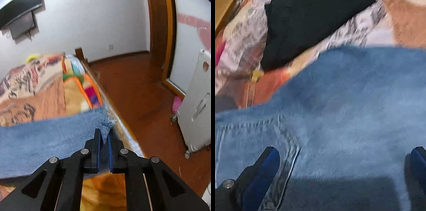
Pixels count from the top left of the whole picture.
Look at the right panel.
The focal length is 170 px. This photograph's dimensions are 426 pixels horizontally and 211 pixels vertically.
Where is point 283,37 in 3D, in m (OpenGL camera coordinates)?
(-0.076, 0.131, -0.309)

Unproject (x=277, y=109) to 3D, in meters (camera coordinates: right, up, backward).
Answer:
(-0.052, -0.005, -0.202)

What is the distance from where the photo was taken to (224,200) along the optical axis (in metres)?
0.058

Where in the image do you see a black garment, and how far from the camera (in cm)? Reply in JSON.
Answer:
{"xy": [311, 16], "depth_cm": 32.6}

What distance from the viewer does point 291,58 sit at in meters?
0.303

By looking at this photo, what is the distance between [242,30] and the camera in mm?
320

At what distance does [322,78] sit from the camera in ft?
0.602

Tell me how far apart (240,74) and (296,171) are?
24.0cm

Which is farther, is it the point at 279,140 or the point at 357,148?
the point at 279,140

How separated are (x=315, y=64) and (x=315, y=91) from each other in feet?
0.128

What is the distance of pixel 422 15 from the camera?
0.236 metres

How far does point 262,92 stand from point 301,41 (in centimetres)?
11.8

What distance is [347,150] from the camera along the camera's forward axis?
0.428ft

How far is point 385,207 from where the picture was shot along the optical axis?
0.098m

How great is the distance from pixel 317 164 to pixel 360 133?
0.044m

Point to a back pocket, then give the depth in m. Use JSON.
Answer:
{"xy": [283, 172], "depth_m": 0.142}

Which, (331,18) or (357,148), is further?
(331,18)

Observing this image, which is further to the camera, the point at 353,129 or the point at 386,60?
the point at 386,60

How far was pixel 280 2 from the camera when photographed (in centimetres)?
37.2
